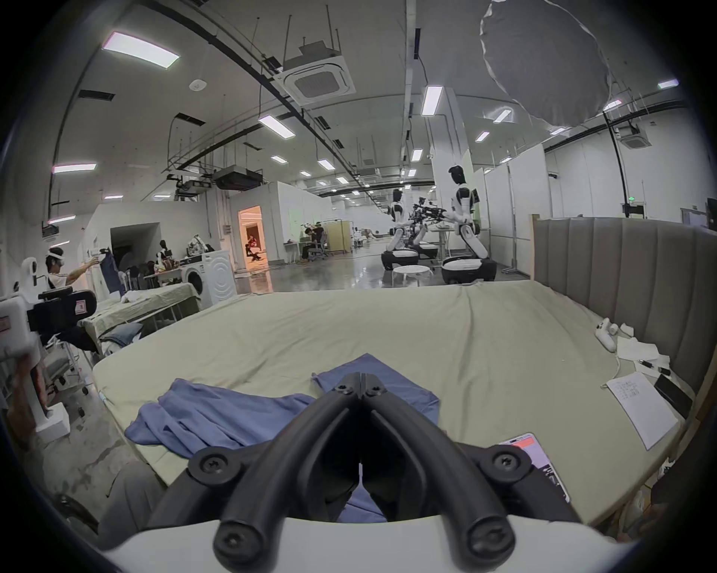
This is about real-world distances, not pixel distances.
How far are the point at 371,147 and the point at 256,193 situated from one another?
4.97 m

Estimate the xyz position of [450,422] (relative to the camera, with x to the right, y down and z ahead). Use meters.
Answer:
(0.151, 0.223, 0.282)

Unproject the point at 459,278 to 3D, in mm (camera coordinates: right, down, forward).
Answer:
(1222, -105, 2382)

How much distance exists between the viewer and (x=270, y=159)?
24.721ft

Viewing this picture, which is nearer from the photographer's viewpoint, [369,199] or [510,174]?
[510,174]

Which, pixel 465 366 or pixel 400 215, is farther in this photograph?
pixel 400 215

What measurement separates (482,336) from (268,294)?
121.0 centimetres

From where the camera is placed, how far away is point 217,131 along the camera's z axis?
4.71 metres

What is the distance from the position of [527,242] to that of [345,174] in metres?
7.39

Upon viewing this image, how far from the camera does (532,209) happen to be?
2.10 metres

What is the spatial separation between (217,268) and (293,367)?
2.77 meters

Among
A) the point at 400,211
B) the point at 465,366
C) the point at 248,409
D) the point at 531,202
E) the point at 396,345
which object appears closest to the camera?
the point at 248,409

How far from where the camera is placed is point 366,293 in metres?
1.11

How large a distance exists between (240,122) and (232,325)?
23.669 ft

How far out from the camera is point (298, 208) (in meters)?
8.03

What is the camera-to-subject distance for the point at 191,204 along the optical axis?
590.8 centimetres

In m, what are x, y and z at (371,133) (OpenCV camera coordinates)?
(0.527, -5.997, 6.907)

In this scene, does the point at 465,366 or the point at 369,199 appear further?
the point at 369,199

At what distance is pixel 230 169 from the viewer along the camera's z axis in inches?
207.13

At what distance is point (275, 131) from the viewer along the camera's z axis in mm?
3733

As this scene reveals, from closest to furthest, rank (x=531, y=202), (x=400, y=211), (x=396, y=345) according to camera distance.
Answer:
(x=396, y=345) → (x=531, y=202) → (x=400, y=211)

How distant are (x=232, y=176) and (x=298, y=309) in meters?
7.01

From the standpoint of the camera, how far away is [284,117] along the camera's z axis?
349.4 cm
